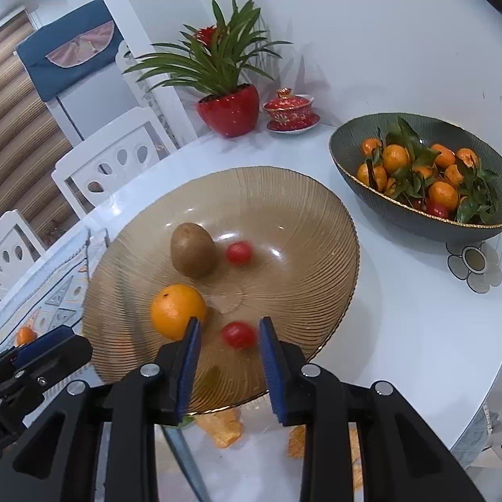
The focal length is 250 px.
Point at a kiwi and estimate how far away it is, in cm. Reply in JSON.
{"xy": [192, 249], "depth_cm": 26.1}
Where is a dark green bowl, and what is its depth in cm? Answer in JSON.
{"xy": [346, 141], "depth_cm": 28.4}
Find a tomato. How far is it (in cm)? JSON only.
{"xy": [239, 335], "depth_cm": 20.3}
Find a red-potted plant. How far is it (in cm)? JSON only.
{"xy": [210, 58], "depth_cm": 39.8}
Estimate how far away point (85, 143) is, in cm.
58.6
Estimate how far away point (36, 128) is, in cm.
115.0
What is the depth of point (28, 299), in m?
0.42
